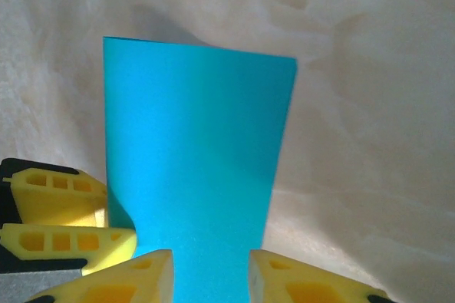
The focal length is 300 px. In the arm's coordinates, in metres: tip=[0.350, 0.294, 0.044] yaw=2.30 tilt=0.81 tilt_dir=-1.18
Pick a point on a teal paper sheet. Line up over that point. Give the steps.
Teal paper sheet: pixel (196, 113)
Spot straight below the gripper: (270, 230)
Offset right in the image ~ -0.028 m
Offset up in the image ~ 0.044 m
Image right, in the arm's axes = (cos(yaw), sin(yaw)) = (cos(2.30), sin(2.30)) = (-0.666, 0.746)
Image up, in the arm's axes = (-sin(yaw), cos(yaw)) = (-0.746, -0.666)
Move = offset right * image right + offset up * image up = -0.028 * (-0.666, 0.746) + 0.044 * (-0.746, -0.666) = (-0.014, -0.050) m
Goal = tip + move = (0.350, 0.294) + (-0.014, -0.050) = (0.336, 0.244) m
Distance to move = sqrt((-0.014)**2 + (-0.050)**2) = 0.052 m
Lined up to begin with (within 0.02 m)? 0.052 >= 0.02, so no
